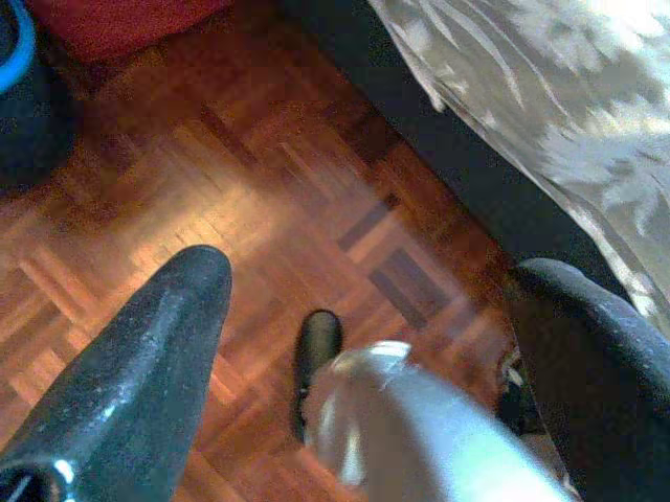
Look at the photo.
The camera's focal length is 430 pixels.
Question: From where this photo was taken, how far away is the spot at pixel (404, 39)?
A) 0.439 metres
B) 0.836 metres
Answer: A

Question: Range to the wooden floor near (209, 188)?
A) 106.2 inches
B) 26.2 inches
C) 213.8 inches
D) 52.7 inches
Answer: B

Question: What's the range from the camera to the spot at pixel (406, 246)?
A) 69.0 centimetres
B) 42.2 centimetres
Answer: A

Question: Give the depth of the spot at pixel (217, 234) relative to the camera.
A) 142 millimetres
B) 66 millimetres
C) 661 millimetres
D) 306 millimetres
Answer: C

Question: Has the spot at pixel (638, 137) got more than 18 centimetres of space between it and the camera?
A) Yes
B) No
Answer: A

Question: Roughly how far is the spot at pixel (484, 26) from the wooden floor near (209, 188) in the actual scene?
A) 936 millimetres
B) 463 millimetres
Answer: B

